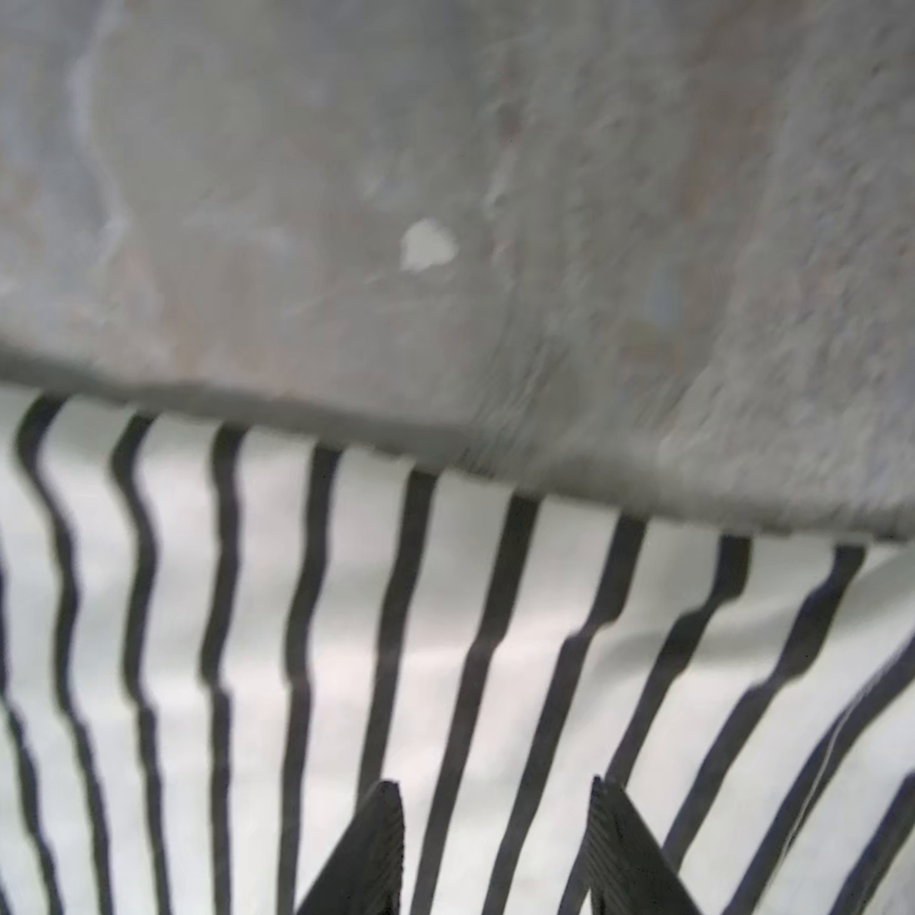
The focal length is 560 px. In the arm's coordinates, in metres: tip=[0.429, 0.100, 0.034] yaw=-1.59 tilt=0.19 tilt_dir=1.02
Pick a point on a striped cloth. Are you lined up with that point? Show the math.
Striped cloth: pixel (67, 647)
Spot straight below the gripper: (506, 691)
Offset right in the image ~ -0.107 m
Offset up in the image ~ 0.000 m
Image right, in the arm's axes = (cos(yaw), sin(yaw)) = (cos(-1.59), sin(-1.59)) = (-0.019, -1.000)
Image up, in the arm's axes = (-sin(yaw), cos(yaw)) = (1.000, -0.019)
Move = offset right * image right + offset up * image up = -0.107 * (-0.019, -1.000) + 0.000 * (1.000, -0.019) = (0.002, 0.107) m
Goal = tip + move = (0.429, 0.100) + (0.002, 0.107) = (0.431, 0.207) m
Distance to move = sqrt(0.002**2 + 0.107**2) = 0.107 m
Lined up (within 0.02 m)? 0.107 >= 0.02, so no
